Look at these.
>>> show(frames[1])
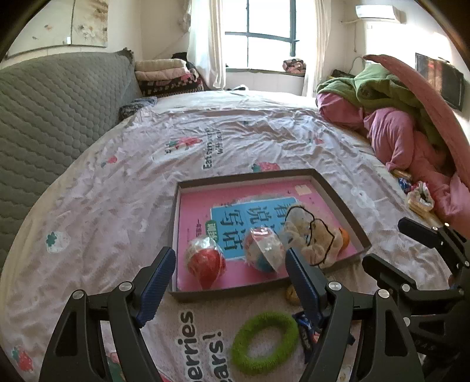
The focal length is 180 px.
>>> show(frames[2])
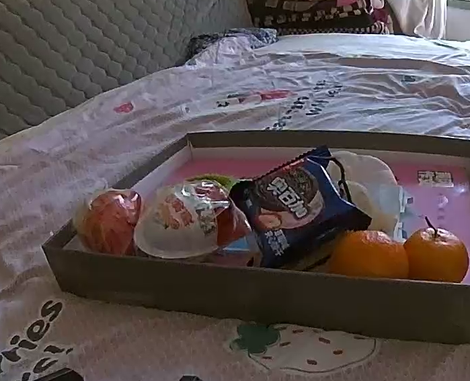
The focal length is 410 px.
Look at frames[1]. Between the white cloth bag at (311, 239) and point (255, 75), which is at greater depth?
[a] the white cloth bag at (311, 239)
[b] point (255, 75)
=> [b]
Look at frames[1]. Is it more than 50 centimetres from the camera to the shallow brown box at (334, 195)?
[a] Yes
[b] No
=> [b]
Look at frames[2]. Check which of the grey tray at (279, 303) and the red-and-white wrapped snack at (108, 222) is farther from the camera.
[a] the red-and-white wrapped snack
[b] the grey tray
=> [a]
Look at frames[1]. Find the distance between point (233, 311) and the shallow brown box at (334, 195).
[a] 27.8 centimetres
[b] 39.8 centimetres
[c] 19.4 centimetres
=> [a]
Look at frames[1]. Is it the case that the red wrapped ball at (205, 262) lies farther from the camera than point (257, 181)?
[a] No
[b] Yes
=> [a]
